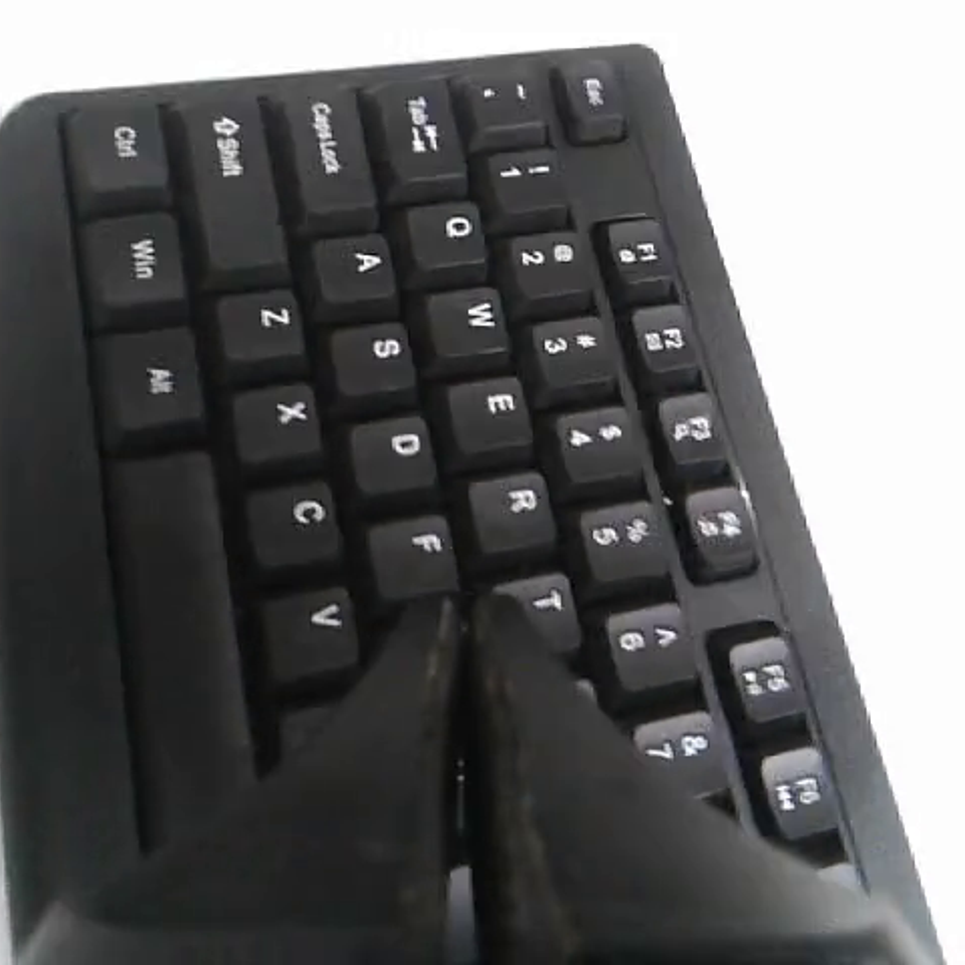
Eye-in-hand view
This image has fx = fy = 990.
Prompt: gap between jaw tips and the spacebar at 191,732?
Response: 5.7 cm

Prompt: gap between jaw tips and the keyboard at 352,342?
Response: 8.1 cm

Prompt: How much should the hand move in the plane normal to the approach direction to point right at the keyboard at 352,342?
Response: left by 1.9 cm, up by 2.8 cm

